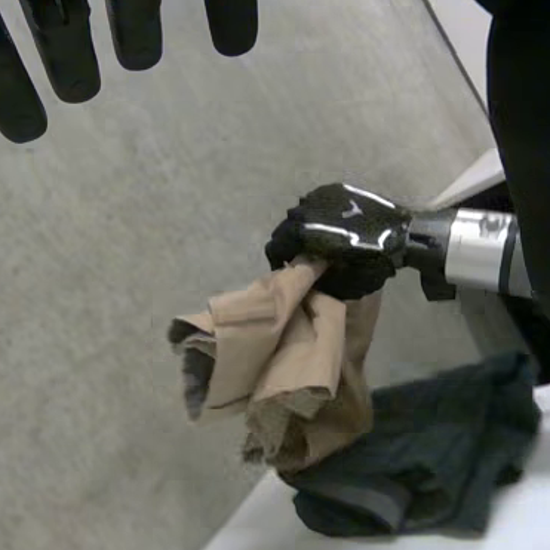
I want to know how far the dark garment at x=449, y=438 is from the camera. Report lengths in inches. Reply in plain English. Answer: The dark garment at x=449, y=438 lies at roughly 20.8 in from the camera.
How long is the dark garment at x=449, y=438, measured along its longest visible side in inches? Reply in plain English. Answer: At full length, the dark garment at x=449, y=438 measures close to 10.2 in.
